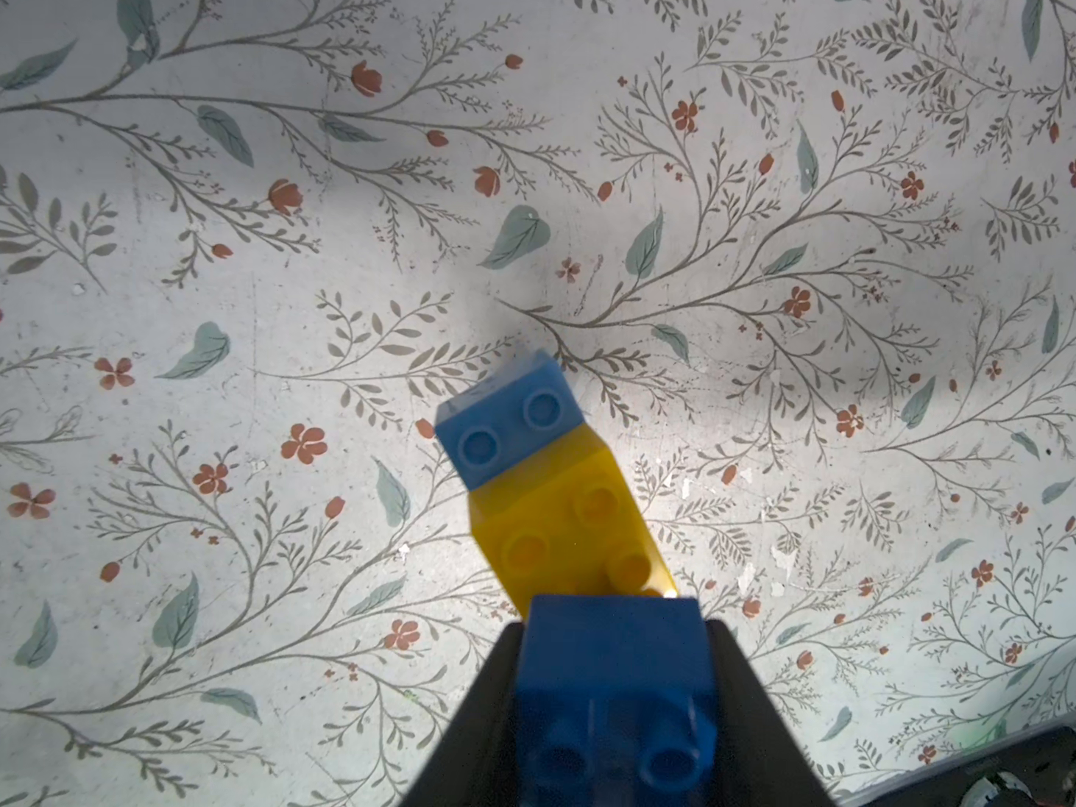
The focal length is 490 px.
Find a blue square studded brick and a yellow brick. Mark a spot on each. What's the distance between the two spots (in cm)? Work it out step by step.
Blue square studded brick: pixel (504, 418), depth ~ 11.1 cm
Yellow brick: pixel (563, 538), depth ~ 10.0 cm
Offset in the image plane ~ 2.6 cm
Depth offset = 11.1 - 10.0 = 1.1 cm
Straight-line distance = sqrt(offset in the image plane**2 + depth offset**2) = sqrt(2.6**2 + 1.1**2) = 2.8 cm
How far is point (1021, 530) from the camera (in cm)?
34.1
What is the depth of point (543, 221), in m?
0.220
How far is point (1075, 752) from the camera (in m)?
0.385
